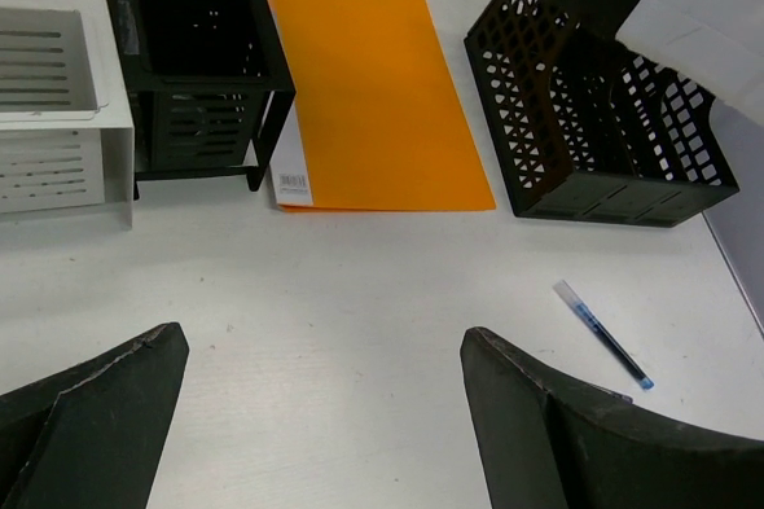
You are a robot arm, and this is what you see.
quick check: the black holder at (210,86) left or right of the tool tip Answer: left
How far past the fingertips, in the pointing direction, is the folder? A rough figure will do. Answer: 15 in
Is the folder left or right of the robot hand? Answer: right
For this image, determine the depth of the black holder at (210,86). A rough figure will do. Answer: 13 in
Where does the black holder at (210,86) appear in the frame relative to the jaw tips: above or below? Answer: above
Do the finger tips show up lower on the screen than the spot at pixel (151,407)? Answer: no
